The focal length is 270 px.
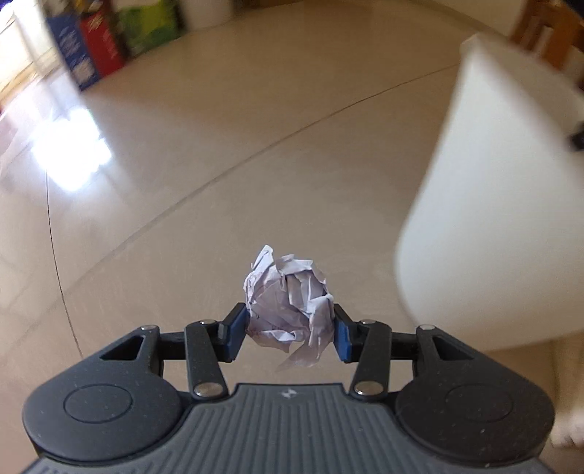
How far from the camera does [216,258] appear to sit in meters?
0.356

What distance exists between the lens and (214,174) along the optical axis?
0.419m

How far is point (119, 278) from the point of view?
34.8 centimetres

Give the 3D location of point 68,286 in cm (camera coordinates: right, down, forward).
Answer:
(-37.8, 6.8, 34.0)

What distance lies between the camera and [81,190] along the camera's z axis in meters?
0.428

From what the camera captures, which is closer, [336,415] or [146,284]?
[336,415]

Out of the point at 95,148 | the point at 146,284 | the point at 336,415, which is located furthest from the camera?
the point at 95,148

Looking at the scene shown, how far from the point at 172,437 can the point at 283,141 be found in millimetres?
465

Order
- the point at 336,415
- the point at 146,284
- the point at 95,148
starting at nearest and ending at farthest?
the point at 336,415, the point at 146,284, the point at 95,148

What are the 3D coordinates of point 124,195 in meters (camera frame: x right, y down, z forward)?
(-0.298, -0.090, 0.413)

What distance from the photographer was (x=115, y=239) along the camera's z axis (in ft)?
1.231

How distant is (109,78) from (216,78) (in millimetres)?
503

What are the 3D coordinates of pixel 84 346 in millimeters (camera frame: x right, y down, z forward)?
(-309, 150, 295)

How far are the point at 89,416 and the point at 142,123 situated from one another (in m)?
0.642

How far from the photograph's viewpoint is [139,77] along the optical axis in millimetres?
631

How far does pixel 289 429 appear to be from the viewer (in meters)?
0.048

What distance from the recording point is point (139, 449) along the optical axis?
0.117 ft

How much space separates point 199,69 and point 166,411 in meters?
0.803

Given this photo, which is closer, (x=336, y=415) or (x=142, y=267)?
(x=336, y=415)

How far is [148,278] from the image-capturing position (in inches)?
13.64

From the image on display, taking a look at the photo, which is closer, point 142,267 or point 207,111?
point 142,267

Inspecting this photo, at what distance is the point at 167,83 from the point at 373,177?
1.981ft

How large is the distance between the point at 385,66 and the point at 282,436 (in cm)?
77.4
